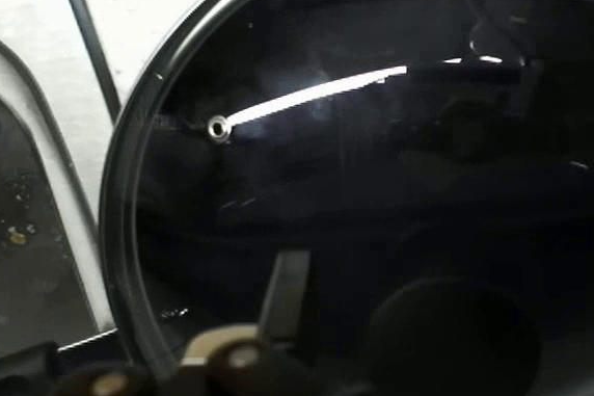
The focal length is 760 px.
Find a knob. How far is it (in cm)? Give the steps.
Pixel: (456, 351)
Opposite edges: (376, 308), (525, 395)
Span in pixels = √((525 − 376)² + (395 − 308)²) = 173 px
Physical span ≈ 5.6 cm
Distance = focal length × physical span / span in pixels = 760 × 5.6 / 173 = 24.6 cm
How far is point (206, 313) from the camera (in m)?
0.359
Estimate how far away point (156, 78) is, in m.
0.278
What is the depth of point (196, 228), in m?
0.350
